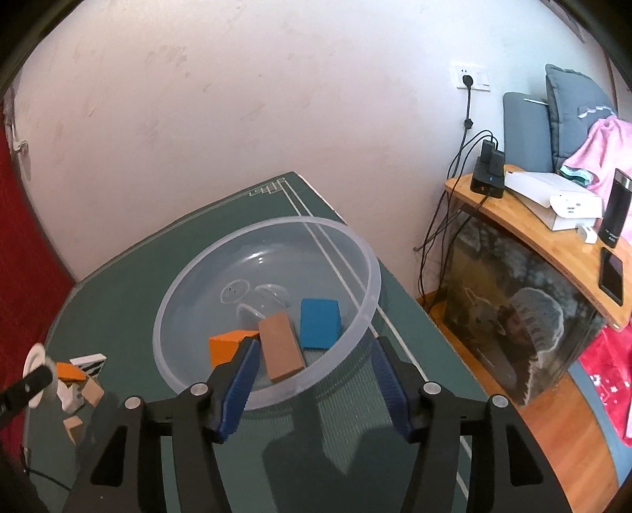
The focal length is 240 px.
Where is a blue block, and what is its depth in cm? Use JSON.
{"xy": [321, 326], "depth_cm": 18.1}
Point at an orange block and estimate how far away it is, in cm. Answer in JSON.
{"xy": [222, 346], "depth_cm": 17.1}
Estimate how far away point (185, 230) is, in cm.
43.9
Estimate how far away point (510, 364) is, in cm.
54.7
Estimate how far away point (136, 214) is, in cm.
48.0
